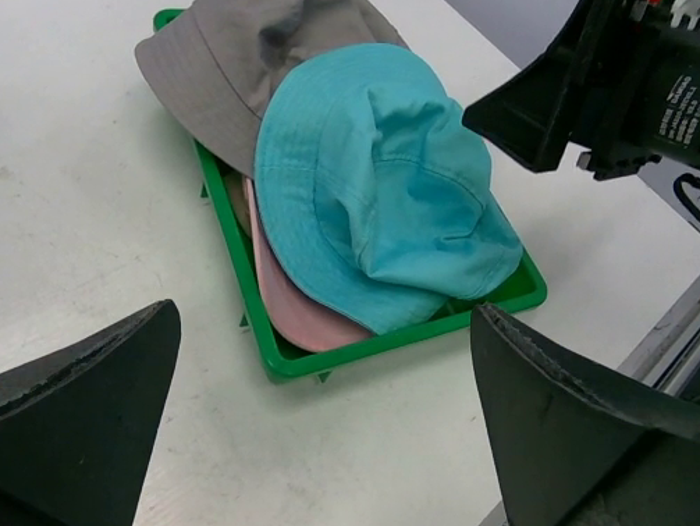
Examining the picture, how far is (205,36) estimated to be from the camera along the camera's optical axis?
15.86 inches

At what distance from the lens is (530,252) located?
0.558 m

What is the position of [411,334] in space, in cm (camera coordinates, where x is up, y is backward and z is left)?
(-5.2, -39.8, -4.4)

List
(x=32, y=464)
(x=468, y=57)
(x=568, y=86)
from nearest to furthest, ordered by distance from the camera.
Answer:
(x=32, y=464), (x=568, y=86), (x=468, y=57)

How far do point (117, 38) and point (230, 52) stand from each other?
215mm

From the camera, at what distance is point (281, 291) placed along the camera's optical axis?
41.0 centimetres

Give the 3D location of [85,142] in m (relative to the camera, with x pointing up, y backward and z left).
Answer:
(0.105, -0.470, 0.230)

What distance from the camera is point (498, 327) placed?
12.5 centimetres

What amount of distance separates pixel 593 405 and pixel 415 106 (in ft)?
1.216

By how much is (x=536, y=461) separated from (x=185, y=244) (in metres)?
0.390

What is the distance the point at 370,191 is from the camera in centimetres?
38.9

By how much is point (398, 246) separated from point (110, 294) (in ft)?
0.724

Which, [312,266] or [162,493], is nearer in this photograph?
[162,493]

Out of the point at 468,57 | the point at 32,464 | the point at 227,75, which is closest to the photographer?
the point at 32,464

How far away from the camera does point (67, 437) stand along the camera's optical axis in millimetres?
91

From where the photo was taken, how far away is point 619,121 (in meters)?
0.284

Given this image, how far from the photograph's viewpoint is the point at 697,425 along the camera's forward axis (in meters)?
0.070

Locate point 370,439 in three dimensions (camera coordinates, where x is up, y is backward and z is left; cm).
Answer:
(-13.0, -40.9, -1.5)

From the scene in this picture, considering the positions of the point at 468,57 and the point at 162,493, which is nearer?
the point at 162,493

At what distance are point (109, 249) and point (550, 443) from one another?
1.316ft

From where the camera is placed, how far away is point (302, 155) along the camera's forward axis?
41.7cm

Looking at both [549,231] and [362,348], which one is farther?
[549,231]

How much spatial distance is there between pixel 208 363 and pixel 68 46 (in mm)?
352
